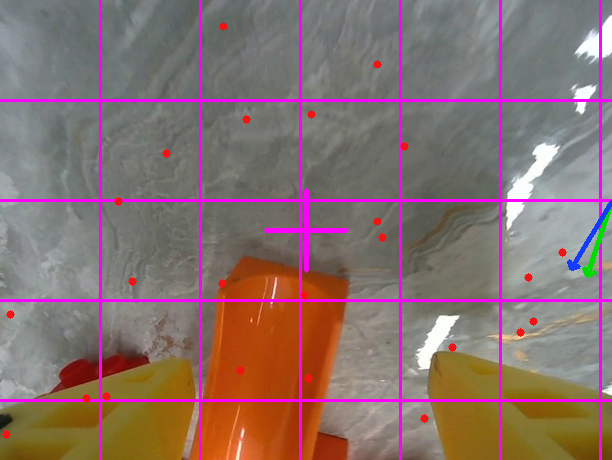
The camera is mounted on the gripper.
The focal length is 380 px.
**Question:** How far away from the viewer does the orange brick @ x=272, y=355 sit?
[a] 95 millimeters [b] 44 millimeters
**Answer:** [a]

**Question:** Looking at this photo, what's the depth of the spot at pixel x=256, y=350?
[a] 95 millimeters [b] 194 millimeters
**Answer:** [a]

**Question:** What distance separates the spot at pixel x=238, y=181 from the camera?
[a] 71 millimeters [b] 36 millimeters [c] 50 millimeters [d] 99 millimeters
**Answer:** [d]

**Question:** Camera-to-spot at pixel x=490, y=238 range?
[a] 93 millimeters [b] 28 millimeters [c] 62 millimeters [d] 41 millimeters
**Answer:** [a]

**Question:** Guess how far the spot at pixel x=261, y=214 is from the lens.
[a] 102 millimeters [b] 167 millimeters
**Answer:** [a]

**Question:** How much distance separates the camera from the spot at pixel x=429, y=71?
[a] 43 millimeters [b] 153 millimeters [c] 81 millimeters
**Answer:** [c]

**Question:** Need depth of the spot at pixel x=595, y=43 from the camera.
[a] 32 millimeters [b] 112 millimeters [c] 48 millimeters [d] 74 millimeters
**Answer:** [d]

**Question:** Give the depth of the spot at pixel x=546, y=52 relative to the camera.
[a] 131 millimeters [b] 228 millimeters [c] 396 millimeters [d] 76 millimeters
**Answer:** [d]

